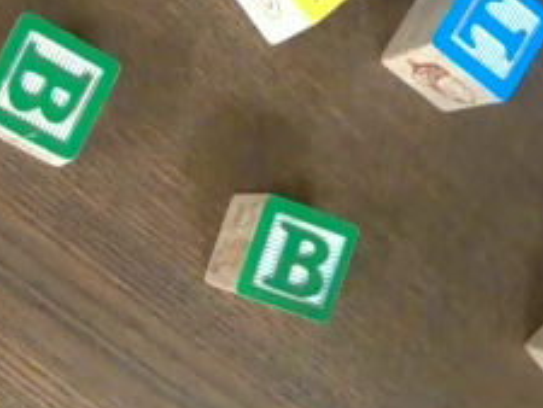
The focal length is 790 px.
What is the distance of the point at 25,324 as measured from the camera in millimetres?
226

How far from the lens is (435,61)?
24.8cm

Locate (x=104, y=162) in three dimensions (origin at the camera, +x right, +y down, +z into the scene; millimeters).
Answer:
(-51, -13, 235)

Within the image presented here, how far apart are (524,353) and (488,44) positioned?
0.109m

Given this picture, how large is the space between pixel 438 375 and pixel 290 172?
3.40 inches

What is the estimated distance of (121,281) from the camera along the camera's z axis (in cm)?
23.7

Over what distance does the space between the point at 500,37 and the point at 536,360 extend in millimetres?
113

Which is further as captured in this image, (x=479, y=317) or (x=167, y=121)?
(x=479, y=317)

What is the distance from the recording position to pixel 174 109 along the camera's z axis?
0.798ft

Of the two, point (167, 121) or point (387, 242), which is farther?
point (387, 242)

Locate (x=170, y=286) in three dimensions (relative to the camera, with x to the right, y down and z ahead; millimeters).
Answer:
(-32, 26, 243)

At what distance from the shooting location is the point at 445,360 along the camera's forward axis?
27.7 centimetres

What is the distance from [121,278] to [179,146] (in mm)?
45

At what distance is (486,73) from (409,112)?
0.032 meters

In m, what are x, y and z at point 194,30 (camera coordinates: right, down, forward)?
(-0.025, -0.053, 0.246)

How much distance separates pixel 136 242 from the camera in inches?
9.41

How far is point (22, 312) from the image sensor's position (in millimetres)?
226

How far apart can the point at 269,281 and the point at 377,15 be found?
10.0cm

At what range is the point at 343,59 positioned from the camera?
0.864 feet

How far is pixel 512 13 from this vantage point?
0.815 ft
